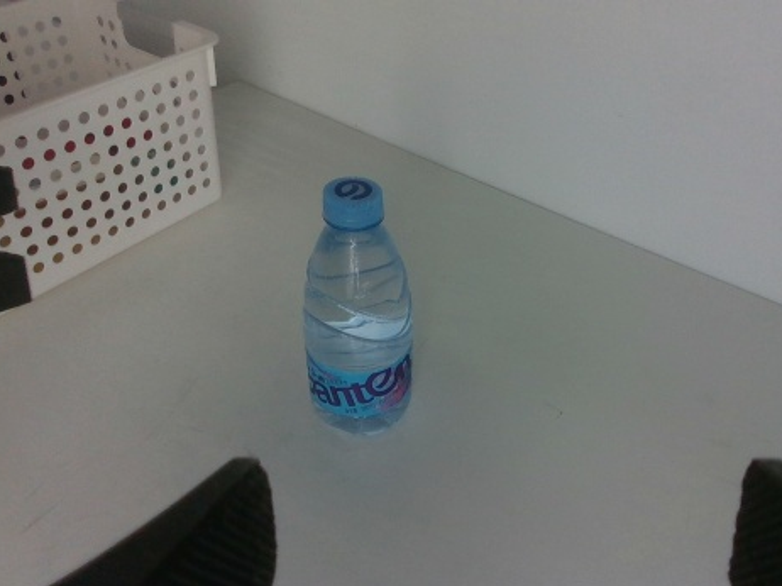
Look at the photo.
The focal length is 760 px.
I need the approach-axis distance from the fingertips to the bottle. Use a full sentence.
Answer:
Looking down the gripper's axis, the fingertips are behind the bottle by 28.3 centimetres.
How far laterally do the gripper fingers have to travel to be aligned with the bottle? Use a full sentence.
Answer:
Relative to the jaws, the side-to-side position of the bottle is 6.7 centimetres to the left.
